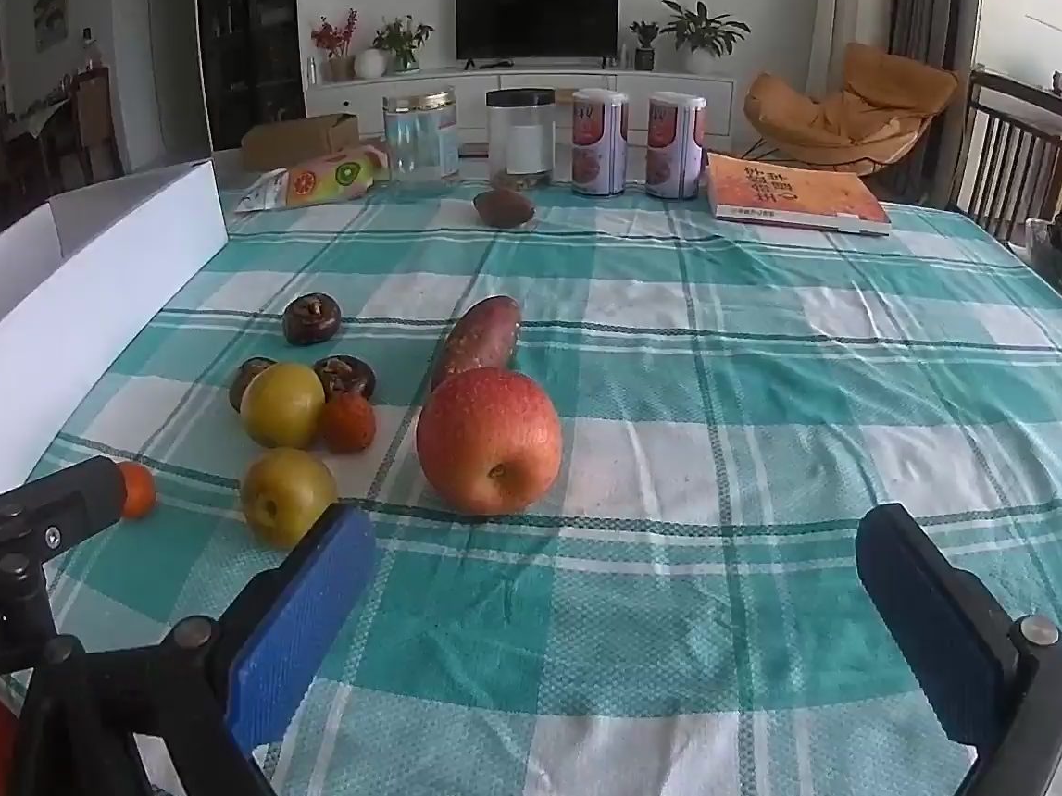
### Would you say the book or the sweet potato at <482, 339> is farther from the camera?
Comparing the book with the sweet potato at <482, 339>, the object at greater depth is the book.

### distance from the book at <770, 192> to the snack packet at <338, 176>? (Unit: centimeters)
A string stretched from the book at <770, 192> to the snack packet at <338, 176> would measure 51.1 cm.

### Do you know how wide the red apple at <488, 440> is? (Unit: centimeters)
A grasp on the red apple at <488, 440> requires a jaw opening of about 6.4 cm.

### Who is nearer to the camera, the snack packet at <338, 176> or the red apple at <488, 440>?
Of the snack packet at <338, 176> and the red apple at <488, 440>, the camera is closer to the red apple.

